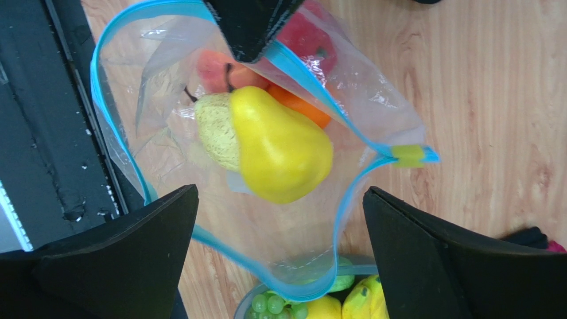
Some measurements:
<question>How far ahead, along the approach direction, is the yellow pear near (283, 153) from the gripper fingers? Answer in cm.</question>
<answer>3.3</answer>
